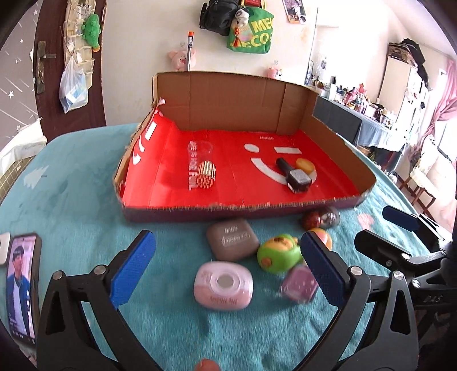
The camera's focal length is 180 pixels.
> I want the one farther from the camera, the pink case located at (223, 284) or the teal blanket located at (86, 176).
teal blanket
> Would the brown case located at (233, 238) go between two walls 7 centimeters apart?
yes
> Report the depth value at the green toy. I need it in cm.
14.6
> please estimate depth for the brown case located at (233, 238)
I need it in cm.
17.3
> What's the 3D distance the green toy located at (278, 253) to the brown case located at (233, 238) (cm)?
4.9
